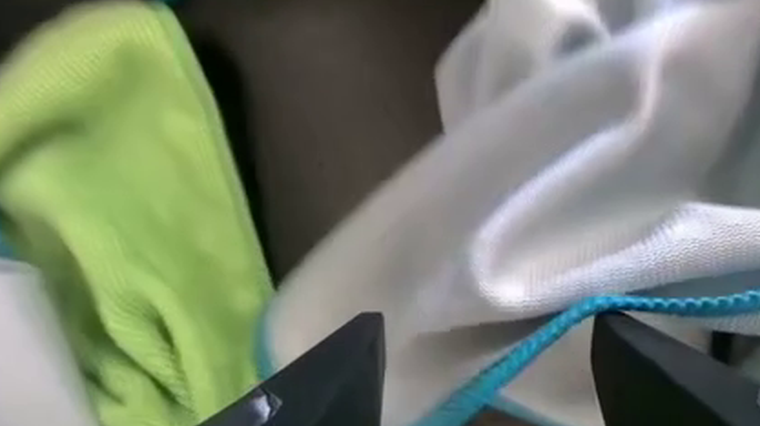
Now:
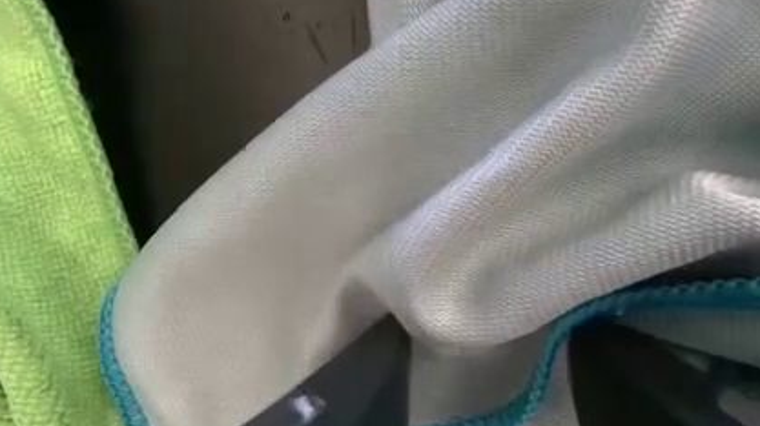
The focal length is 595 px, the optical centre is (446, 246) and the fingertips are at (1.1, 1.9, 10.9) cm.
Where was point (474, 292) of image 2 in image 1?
[522, 280]
